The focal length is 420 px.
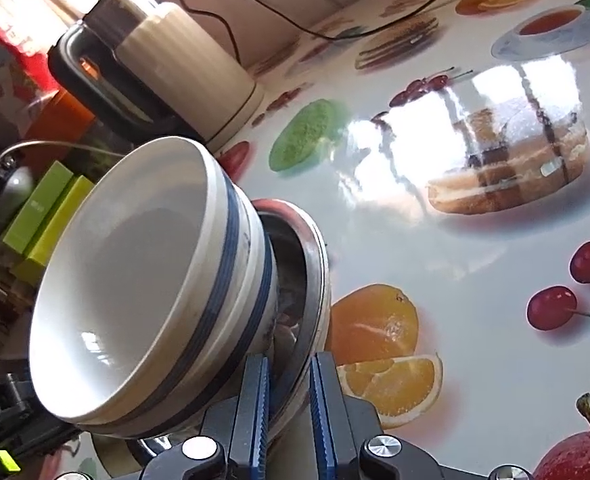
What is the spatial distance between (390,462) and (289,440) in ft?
0.408

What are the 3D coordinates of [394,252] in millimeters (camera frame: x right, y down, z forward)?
(51, 6, 210)

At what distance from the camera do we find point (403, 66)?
0.317 metres

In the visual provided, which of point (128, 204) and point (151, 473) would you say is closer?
point (151, 473)

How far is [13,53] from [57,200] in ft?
0.917

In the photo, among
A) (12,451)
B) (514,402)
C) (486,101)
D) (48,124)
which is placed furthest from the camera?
(48,124)

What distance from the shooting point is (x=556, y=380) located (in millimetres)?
120

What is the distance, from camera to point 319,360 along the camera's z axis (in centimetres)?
11.2

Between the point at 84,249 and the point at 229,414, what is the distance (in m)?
0.124

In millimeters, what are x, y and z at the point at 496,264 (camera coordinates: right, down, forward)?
(87, 10, 165)

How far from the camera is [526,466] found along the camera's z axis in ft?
0.357

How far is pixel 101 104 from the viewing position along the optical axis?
1.261 feet

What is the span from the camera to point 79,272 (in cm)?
17.4

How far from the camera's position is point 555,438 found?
0.108 metres

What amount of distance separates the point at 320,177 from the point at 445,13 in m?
0.211

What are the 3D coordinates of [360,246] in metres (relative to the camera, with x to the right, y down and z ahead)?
(0.036, 0.004, 0.230)

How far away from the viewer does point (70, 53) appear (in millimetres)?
360

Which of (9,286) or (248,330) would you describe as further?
(9,286)

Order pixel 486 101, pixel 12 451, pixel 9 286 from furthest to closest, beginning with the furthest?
pixel 9 286 > pixel 486 101 > pixel 12 451

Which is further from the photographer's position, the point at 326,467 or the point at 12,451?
the point at 12,451

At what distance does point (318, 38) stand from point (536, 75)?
1.230 ft

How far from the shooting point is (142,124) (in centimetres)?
41.7

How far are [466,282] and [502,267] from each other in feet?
0.058
